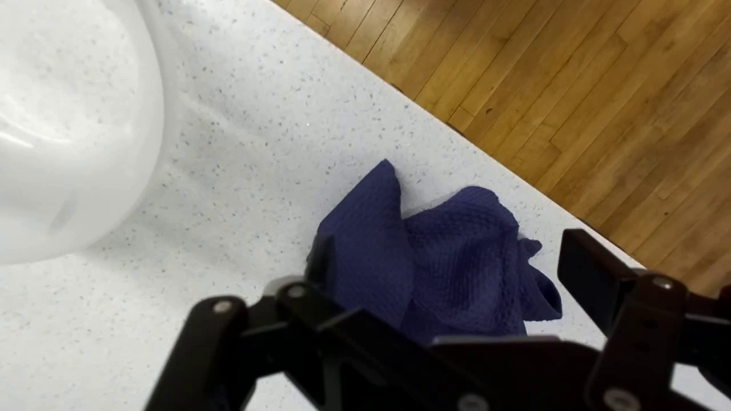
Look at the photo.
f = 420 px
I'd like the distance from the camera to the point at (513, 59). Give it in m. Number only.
1.074
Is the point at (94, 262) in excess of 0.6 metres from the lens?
No.
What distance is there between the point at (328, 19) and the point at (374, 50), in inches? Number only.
5.2
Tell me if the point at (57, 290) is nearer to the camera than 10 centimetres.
No.
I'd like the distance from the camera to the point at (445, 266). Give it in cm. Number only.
32.8
